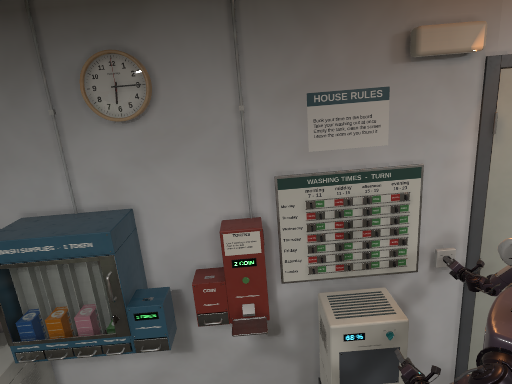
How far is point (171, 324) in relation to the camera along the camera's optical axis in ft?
5.349

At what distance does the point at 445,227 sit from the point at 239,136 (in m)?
1.149

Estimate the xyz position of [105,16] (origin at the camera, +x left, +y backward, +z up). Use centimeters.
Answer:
(63.6, -146.6, 74.2)

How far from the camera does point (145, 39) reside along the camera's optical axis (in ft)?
4.903

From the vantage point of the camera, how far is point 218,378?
2.001m

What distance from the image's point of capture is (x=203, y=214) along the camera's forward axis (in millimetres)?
1722

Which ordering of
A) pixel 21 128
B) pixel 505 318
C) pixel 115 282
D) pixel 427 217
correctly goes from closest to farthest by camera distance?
1. pixel 505 318
2. pixel 115 282
3. pixel 21 128
4. pixel 427 217

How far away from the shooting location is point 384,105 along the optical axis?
159.9 centimetres

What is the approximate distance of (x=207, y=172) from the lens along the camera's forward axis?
65.50 inches

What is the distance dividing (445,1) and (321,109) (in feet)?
2.235

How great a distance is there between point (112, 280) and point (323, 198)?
102.6cm

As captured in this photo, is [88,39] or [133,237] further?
[133,237]

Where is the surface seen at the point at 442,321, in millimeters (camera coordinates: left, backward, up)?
(-1042, -1936, -723)

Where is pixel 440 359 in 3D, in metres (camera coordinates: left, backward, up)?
(-1.069, -2.007, -0.970)

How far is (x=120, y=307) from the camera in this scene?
4.934ft

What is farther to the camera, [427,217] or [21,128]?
[427,217]

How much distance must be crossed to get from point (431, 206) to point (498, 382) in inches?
43.12

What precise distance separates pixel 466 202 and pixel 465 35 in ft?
2.583

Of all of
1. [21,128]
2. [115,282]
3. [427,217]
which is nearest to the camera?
[115,282]

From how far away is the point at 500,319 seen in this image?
2.974 feet

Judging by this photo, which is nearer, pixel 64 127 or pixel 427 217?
pixel 64 127

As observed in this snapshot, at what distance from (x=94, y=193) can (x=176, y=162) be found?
0.431 m

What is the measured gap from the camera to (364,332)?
5.112 ft
